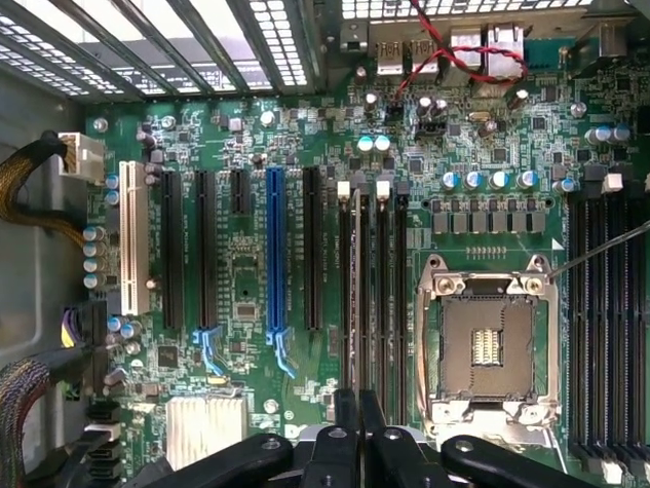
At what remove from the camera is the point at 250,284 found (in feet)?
0.767

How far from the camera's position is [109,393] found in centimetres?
23.4

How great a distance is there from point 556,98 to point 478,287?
112 millimetres

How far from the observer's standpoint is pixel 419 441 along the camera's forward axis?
101 millimetres

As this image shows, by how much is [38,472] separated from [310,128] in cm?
23.9

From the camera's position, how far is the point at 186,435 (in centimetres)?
22.7

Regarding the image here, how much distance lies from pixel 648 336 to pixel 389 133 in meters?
0.179

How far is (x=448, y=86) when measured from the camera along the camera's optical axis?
0.736 feet

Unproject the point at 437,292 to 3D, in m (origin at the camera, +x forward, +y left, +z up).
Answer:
(0.220, -0.062, -0.026)

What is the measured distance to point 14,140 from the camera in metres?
0.201

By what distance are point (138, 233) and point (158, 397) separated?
9.8 cm

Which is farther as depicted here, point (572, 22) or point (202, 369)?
point (202, 369)

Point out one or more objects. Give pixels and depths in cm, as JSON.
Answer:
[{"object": "ram stick", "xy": [356, 286], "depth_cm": 22.2}]

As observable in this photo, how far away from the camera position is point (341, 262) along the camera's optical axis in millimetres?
228

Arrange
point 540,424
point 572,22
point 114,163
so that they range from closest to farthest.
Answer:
1. point 572,22
2. point 540,424
3. point 114,163

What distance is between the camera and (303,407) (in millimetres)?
231

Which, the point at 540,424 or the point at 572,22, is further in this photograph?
the point at 540,424

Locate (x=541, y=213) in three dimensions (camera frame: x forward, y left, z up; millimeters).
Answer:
(214, -115, 16)
